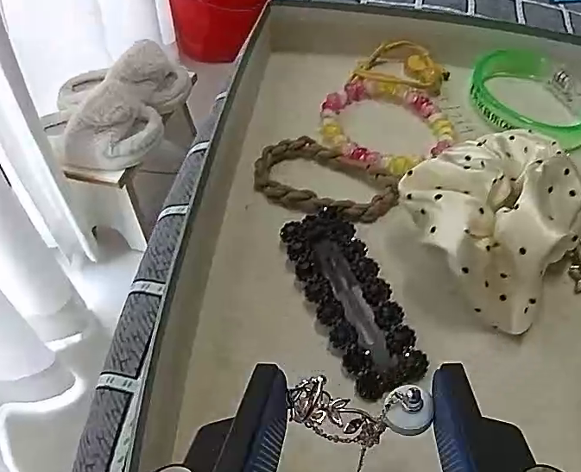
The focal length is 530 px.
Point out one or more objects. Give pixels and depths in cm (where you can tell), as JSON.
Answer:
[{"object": "green bangle", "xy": [533, 97]}, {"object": "black beaded hair clip", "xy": [355, 313], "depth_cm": 19.5}, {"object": "pale round bead", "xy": [411, 417], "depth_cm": 11.8}, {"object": "polka-dot scrunchie", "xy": [502, 223], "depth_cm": 17.1}, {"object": "beaded bracelet", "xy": [385, 132]}, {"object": "braided brown hair tie", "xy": [320, 181]}]

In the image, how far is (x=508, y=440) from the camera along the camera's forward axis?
0.09 m

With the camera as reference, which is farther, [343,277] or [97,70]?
[97,70]

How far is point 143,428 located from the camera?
14.9cm

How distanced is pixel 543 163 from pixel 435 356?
3.29 inches

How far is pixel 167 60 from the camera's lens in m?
0.83

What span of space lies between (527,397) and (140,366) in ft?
0.48

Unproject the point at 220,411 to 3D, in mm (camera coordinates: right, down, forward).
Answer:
(-26, 62, 183)

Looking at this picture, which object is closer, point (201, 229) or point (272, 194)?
point (201, 229)

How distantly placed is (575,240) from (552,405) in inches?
2.64

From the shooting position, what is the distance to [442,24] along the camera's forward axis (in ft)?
0.95

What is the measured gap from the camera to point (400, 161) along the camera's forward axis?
24.0 centimetres

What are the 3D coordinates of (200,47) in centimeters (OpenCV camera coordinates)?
(-22.2, -44.8, 120.7)

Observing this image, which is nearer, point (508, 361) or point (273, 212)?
point (508, 361)

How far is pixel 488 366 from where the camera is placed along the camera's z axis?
186 mm

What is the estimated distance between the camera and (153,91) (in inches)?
32.03

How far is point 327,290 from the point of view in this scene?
20.0cm

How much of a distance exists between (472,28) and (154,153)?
0.62 m
